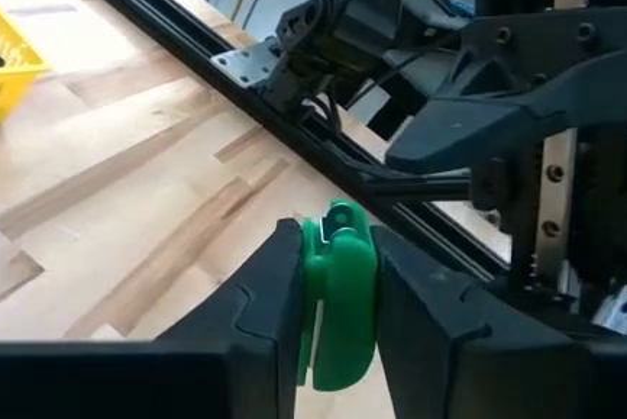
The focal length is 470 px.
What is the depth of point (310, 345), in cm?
9.1
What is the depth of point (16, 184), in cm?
28.7
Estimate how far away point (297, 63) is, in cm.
46.7
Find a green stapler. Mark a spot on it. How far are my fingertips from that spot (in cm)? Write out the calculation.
Where the fingertips would meet: at (335, 245), depth ~ 11.0 cm
Green stapler: at (335, 292), depth ~ 8.9 cm
Forward = object depth - fingertip depth = 8.9 - 11.0 = -2.1 cm
Right of the fingertips ~ -0.2 cm
Down from the fingertips ~ 0.5 cm
Total distance = sqrt(forward**2 + right**2 + down**2) = sqrt((-2.1)**2 + (-0.2)**2 + 0.5**2) = 2.2 cm
